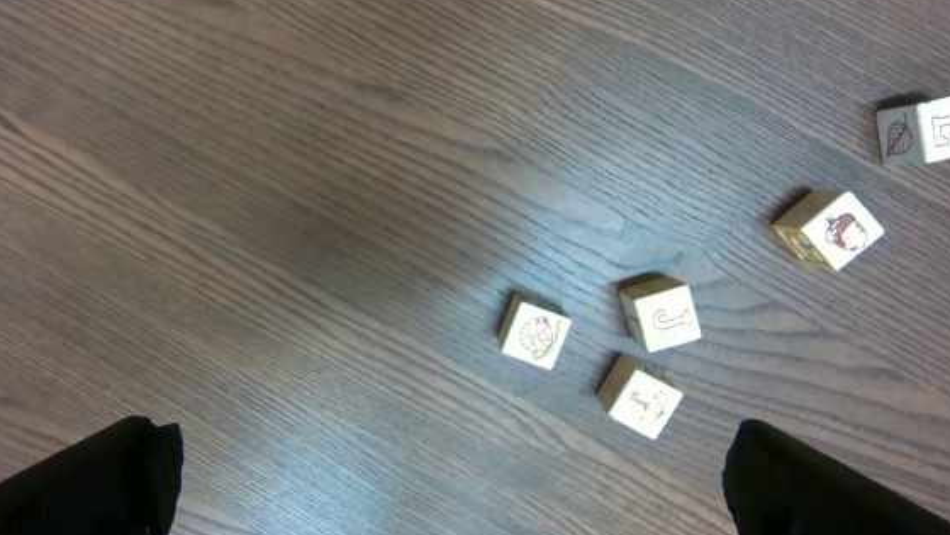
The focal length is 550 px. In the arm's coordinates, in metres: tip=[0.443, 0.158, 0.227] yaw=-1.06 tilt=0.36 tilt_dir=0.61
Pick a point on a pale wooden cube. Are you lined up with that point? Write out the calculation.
Pale wooden cube: at (925, 129)
Going straight down, the gripper lands at: (444, 275)
Offset right in the image ~ 0.238 m
Offset up in the image ~ 0.082 m
Image right, in the arm's axes = (cos(yaw), sin(yaw)) = (cos(-1.06), sin(-1.06)) = (0.489, -0.872)
Image up, in the arm's axes = (-sin(yaw), cos(yaw)) = (0.872, 0.489)
Move = offset right * image right + offset up * image up = 0.238 * (0.489, -0.872) + 0.082 * (0.872, 0.489) = (0.188, -0.167) m
Target = tip + move = (0.443, 0.158) + (0.188, -0.167) = (0.631, -0.009) m
Distance to move = sqrt(0.188**2 + (-0.167)**2) = 0.251 m
Lined up (within 0.02 m)? 0.251 >= 0.02, so no
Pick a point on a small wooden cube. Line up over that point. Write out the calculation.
Small wooden cube: at (657, 299)
Going straight down, the gripper lands at: (444, 275)
Offset right in the image ~ 0.112 m
Offset up in the image ~ -0.007 m
Image right, in the arm's axes = (cos(yaw), sin(yaw)) = (cos(-1.06), sin(-1.06)) = (0.489, -0.872)
Image up, in the arm's axes = (-sin(yaw), cos(yaw)) = (0.872, 0.489)
Move = offset right * image right + offset up * image up = 0.112 * (0.489, -0.872) + (-0.007) * (0.872, 0.489) = (0.049, -0.101) m
Target = tip + move = (0.443, 0.158) + (0.049, -0.101) = (0.492, 0.057) m
Distance to move = sqrt(0.049**2 + (-0.101)**2) = 0.112 m
Already lined up (within 0.02 m)? 0.112 >= 0.02, so no
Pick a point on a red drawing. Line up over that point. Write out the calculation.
Red drawing: at (845, 235)
Going straight down, the gripper lands at: (444, 275)
Offset right in the image ~ 0.206 m
Offset up in the image ~ 0.029 m
Image right, in the arm's axes = (cos(yaw), sin(yaw)) = (cos(-1.06), sin(-1.06)) = (0.489, -0.872)
Image up, in the arm's axes = (-sin(yaw), cos(yaw)) = (0.872, 0.489)
Move = offset right * image right + offset up * image up = 0.206 * (0.489, -0.872) + 0.029 * (0.872, 0.489) = (0.126, -0.165) m
Target = tip + move = (0.443, 0.158) + (0.126, -0.165) = (0.569, -0.007) m
Distance to move = sqrt(0.126**2 + (-0.165)**2) = 0.208 m
Already lined up (within 0.02 m)? 0.208 >= 0.02, so no
